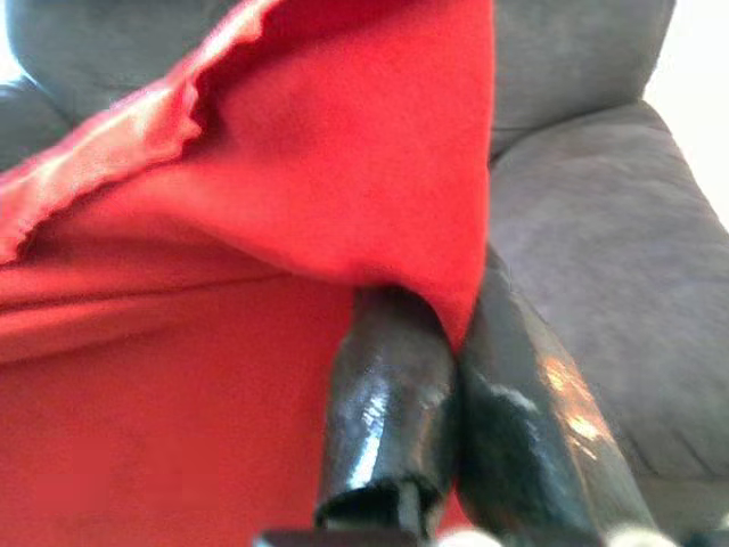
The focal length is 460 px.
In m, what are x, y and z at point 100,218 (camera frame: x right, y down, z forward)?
(-0.047, -0.009, 0.082)

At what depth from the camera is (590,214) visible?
0.531 metres

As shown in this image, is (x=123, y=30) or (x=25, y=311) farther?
(x=123, y=30)

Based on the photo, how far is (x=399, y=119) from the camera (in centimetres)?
6.0

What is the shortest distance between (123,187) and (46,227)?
0.069 ft

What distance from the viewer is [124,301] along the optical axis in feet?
0.320

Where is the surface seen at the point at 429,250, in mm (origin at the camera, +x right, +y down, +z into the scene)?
(9, -2, 60)

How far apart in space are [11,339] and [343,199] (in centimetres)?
8.5

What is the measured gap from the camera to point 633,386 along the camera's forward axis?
1.152ft

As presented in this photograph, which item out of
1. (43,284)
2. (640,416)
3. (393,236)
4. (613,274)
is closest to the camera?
(393,236)

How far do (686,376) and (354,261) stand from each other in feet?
1.257

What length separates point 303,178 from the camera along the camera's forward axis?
0.218 feet

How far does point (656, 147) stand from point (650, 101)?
11.68 inches

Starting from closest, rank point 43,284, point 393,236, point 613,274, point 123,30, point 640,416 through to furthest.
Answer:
1. point 393,236
2. point 43,284
3. point 640,416
4. point 613,274
5. point 123,30

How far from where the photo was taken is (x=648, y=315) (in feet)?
1.299

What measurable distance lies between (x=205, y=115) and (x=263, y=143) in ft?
0.034

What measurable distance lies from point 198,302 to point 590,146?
709mm

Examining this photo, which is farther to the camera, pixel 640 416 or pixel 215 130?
pixel 640 416

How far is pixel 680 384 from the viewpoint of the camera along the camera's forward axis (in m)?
0.342

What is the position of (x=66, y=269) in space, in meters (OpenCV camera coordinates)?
(-0.059, 0.000, 0.091)

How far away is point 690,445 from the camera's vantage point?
1.093ft

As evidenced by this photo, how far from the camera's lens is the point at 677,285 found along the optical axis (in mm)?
419

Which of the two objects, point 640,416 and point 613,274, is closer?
point 640,416
